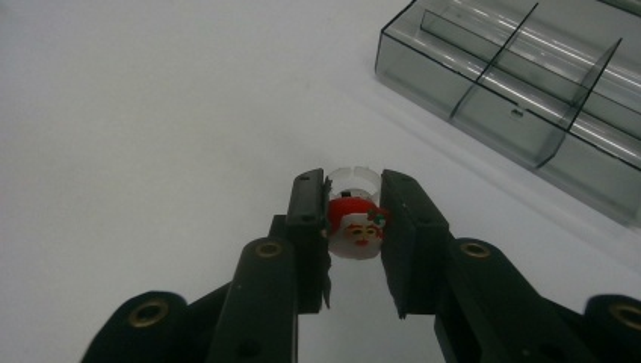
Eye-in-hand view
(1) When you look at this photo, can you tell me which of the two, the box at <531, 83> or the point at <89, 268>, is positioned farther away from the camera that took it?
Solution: the box at <531, 83>
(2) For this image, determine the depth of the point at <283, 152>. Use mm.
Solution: 212 mm
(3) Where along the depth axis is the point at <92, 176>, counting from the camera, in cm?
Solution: 20.4 cm
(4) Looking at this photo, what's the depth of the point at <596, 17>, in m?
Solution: 0.226 m
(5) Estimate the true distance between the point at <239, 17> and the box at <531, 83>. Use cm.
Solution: 22.8 cm
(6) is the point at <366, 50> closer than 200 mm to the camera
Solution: nope
